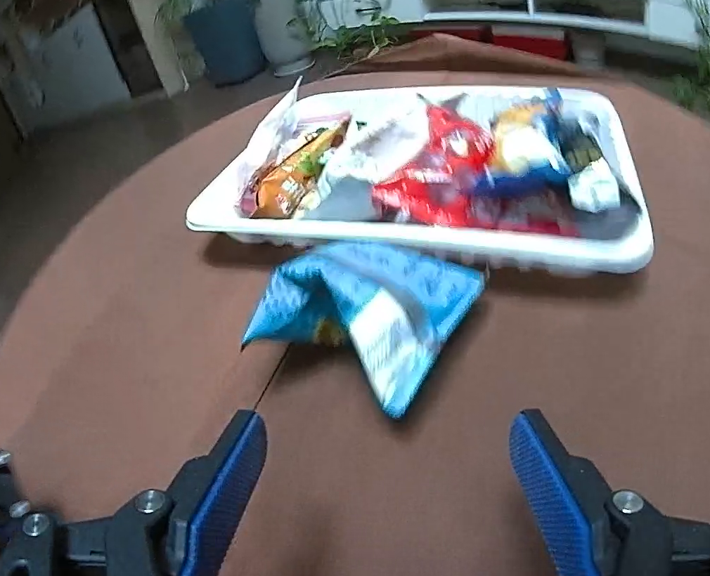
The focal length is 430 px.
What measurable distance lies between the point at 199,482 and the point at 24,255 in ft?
7.961

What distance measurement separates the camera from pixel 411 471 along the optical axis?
160mm

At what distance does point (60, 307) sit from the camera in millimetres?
303

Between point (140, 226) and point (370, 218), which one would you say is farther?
point (140, 226)

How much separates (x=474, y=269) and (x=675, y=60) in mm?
2093

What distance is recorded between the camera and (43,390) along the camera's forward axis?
0.781 feet

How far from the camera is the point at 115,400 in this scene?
0.220 m

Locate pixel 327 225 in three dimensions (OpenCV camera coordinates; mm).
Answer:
(-15, -35, 239)

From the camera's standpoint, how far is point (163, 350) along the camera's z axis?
0.240 metres

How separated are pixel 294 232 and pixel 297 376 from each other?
8.6 centimetres

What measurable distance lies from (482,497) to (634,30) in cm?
204.0

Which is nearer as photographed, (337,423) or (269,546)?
(269,546)

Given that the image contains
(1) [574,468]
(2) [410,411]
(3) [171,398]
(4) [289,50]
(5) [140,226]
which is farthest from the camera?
(4) [289,50]

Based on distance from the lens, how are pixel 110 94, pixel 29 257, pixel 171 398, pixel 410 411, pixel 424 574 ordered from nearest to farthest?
1. pixel 424 574
2. pixel 410 411
3. pixel 171 398
4. pixel 29 257
5. pixel 110 94

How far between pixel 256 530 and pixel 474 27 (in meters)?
2.241

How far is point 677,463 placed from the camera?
0.421ft

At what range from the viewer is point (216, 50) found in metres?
2.350

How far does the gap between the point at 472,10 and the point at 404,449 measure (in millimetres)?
2196

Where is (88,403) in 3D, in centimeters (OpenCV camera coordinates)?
(-16.5, 6.9, 22.2)

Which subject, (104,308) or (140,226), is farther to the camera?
(140,226)

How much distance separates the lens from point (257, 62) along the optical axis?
247.7 centimetres

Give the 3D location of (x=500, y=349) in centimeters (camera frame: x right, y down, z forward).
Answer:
(6.7, 2.8, 19.1)

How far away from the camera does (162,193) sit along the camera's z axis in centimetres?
39.5
